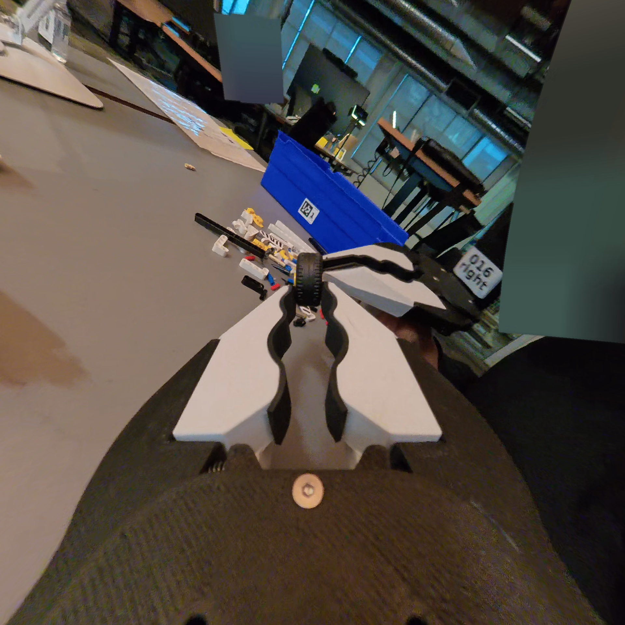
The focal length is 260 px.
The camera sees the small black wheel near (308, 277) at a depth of 13.7 centimetres.
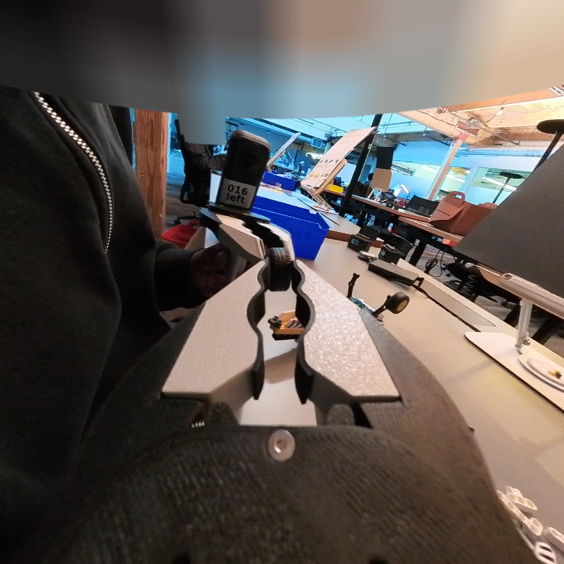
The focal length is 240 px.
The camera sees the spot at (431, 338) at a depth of 44.8 centimetres.
